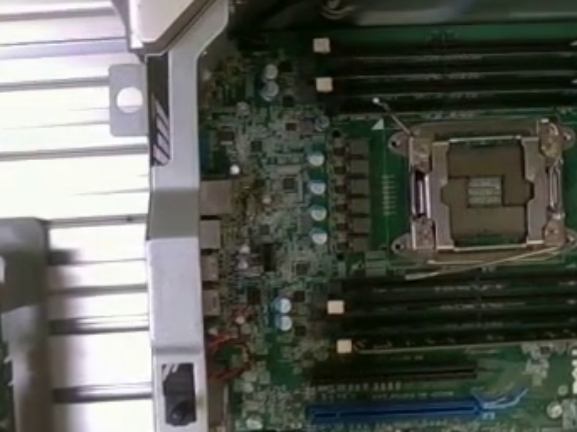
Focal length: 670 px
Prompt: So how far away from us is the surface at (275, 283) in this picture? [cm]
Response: 35.7 cm

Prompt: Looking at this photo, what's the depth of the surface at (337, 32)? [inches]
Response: 14.2 in

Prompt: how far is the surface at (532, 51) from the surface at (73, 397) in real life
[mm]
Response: 317 mm

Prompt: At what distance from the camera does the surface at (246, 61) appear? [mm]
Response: 360 mm

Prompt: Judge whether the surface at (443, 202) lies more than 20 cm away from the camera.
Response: yes

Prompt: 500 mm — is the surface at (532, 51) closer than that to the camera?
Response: yes

